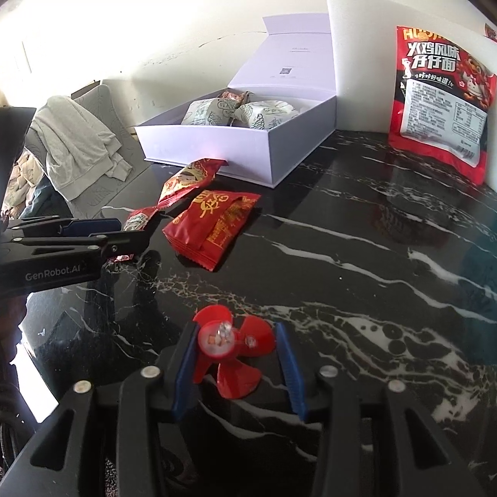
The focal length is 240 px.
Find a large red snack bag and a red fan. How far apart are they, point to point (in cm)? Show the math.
Large red snack bag: at (201, 233), depth ≈ 16.7 cm
Red fan: at (222, 342), depth ≈ 10.3 cm
Difference in the image plane ≈ 6.1 cm
Depth difference = 16.7 - 10.3 = 6.4 cm
Straight-line distance = sqrt(difference in the image plane^2 + depth difference^2) = sqrt(6.1^2 + 6.4^2) = 8.8 cm
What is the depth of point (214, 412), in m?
0.11
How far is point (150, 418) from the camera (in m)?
0.06
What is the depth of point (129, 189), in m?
0.27
